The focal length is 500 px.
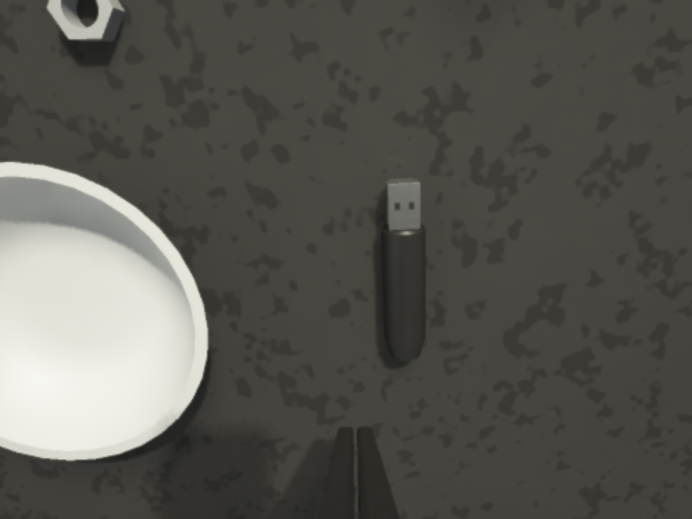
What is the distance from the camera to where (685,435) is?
0.158m

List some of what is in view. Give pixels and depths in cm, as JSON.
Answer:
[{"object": "bowl", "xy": [89, 319], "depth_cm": 13.9}, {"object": "plug", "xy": [403, 270], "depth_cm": 12.7}, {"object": "nut", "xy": [75, 26], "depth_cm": 11.2}]

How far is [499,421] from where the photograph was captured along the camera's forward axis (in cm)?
15.5

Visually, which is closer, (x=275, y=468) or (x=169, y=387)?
(x=169, y=387)

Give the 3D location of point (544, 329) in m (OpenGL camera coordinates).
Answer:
(0.058, -0.020, -0.145)

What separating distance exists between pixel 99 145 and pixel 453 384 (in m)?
0.120

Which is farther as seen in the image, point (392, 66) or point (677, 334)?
point (677, 334)

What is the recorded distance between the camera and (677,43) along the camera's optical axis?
120 mm

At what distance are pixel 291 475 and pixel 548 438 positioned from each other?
84 millimetres

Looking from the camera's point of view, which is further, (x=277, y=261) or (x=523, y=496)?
(x=523, y=496)

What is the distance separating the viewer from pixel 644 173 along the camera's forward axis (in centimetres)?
13.0

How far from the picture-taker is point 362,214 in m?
0.134

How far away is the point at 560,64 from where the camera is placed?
12.1 cm

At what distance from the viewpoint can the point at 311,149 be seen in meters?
0.128

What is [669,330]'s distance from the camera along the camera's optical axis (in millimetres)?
145

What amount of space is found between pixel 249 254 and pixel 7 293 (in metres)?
0.067

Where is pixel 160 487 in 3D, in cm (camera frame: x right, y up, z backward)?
(-6.1, -7.5, -16.3)

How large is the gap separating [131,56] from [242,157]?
0.035m
